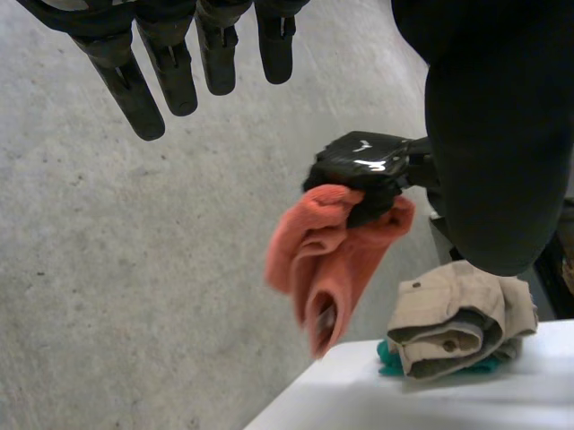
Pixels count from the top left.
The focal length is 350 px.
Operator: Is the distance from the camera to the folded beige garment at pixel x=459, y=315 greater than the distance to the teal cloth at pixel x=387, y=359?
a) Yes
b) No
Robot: b
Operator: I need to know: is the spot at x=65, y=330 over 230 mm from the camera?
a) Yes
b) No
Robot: a
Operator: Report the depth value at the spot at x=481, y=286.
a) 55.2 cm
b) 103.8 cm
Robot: a
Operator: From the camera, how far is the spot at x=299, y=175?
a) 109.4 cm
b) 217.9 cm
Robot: a
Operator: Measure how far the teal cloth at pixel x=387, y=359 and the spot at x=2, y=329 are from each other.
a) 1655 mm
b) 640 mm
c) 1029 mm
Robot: b
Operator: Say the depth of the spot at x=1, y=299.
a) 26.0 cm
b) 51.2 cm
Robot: b
